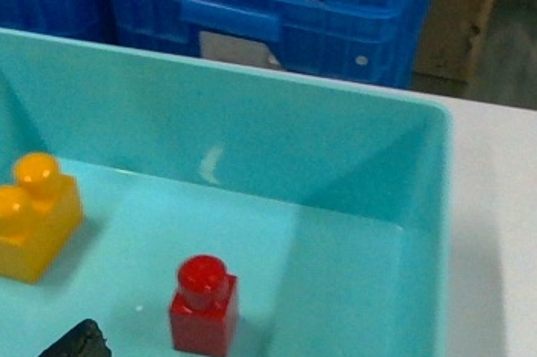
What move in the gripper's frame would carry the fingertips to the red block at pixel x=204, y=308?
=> 6.3 cm left / 15.0 cm down / 17.2 cm forward
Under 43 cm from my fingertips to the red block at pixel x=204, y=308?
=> Yes
